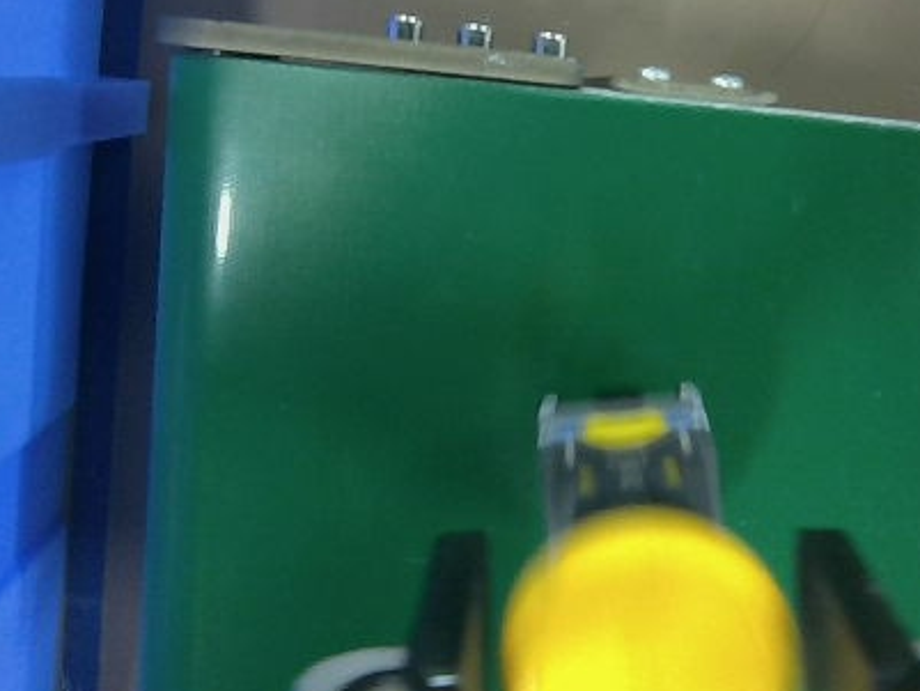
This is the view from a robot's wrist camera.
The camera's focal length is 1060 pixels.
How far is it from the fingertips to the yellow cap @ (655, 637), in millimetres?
13 millimetres
